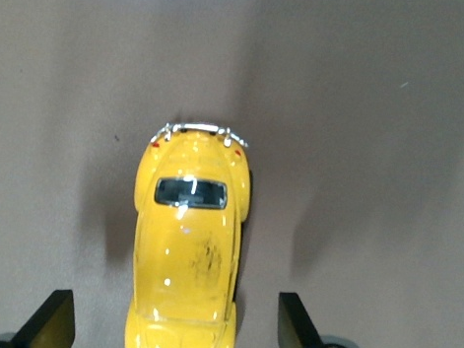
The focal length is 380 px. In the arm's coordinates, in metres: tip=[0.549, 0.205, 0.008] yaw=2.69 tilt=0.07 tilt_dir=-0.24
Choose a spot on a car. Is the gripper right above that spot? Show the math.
Car: at (187, 266)
Spot straight below the gripper: (179, 303)
Gap right in the image ~ 0.007 m
Gap up in the image ~ 0.025 m
Image right, in the arm's axes = (cos(yaw), sin(yaw)) = (cos(2.69), sin(2.69)) = (-0.900, 0.436)
Image up, in the arm's axes = (-sin(yaw), cos(yaw)) = (-0.436, -0.900)
Move = gap right * image right + gap up * image up = 0.007 * (-0.900, 0.436) + 0.025 * (-0.436, -0.900) = (-0.017, -0.019) m
New position = tip + move = (0.549, 0.205) + (-0.017, -0.019) = (0.532, 0.186) m
Length of the move = sqrt((-0.017)**2 + (-0.019)**2) = 0.025 m
Lined up (within 0.02 m)? 0.025 >= 0.02, so no
